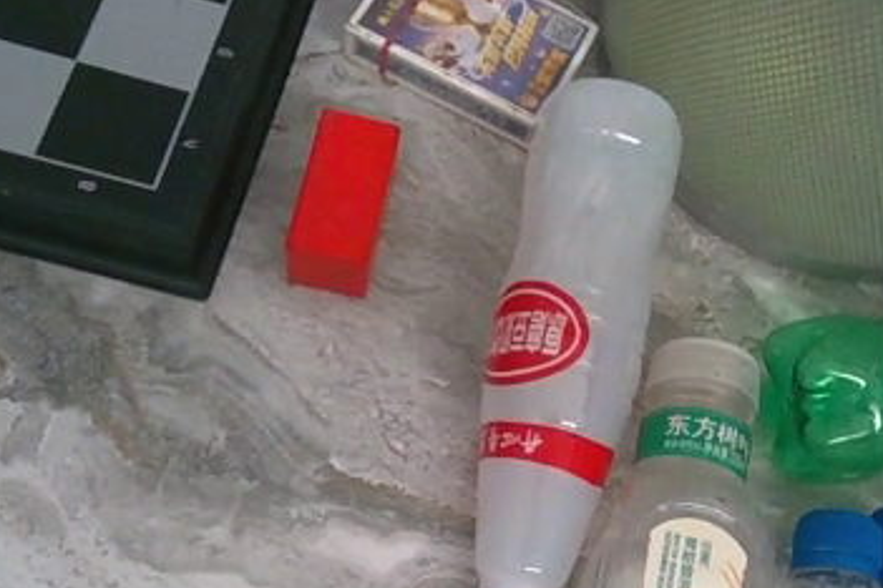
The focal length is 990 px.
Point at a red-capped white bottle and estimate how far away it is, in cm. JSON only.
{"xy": [602, 159], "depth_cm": 34.3}
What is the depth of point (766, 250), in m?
0.406
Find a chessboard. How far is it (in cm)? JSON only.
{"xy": [11, 41], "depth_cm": 33.4}
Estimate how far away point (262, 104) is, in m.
0.370
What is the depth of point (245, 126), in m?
0.354
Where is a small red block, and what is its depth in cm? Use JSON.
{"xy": [340, 209], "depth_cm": 35.0}
